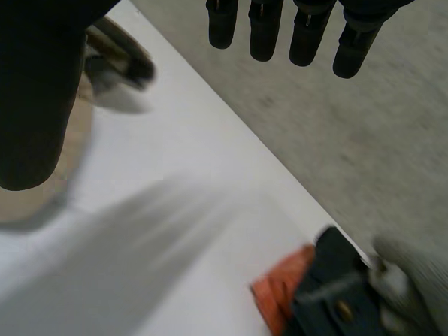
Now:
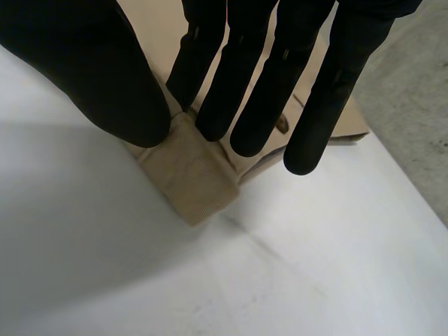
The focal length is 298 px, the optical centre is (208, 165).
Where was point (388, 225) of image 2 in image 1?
[208, 172]
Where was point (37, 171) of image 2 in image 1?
out of view
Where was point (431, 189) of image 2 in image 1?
[267, 135]
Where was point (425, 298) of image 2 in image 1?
[229, 215]
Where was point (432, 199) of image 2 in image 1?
[269, 143]
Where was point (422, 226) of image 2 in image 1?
[250, 166]
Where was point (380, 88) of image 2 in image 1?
[219, 60]
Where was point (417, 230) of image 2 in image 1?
[242, 170]
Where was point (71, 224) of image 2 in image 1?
out of view
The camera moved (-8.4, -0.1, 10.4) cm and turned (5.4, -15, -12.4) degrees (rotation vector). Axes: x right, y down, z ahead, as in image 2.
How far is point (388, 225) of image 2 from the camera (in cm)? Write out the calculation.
In image 1: (208, 172)
Lens distortion: small
Without the rotation = (208, 172) rotated by (-5.4, 15, 12.4) degrees = (283, 209)
Parallax in x = 283 - 388 = -105 px
Pixels from centre = 283 - 208 = 75 px
Depth = (focal length * move right - pixels from centre * move ahead) / parallax = (298 * (-8.4) - 75 * 10.4) / (-105) = (-2503.2 - 780) / (-105) = -3283.2 / (-105) = 31.3 cm
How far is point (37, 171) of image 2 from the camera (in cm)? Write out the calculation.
In image 1: out of view, so can't triangulate
Depth ~ 11.1 cm
